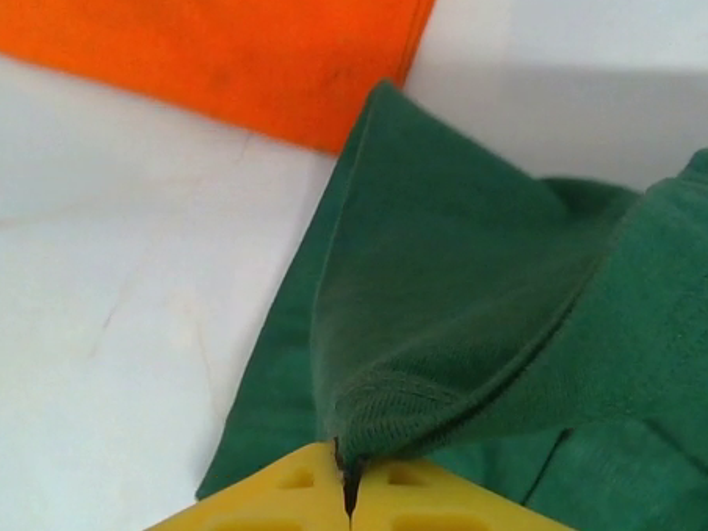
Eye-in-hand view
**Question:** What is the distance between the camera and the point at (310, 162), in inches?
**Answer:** 10.4

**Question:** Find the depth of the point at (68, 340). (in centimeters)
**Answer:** 26.7

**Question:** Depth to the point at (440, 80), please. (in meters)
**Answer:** 0.260

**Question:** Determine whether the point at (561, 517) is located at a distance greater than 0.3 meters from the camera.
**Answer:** No.

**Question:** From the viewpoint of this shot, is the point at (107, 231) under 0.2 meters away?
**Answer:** No.

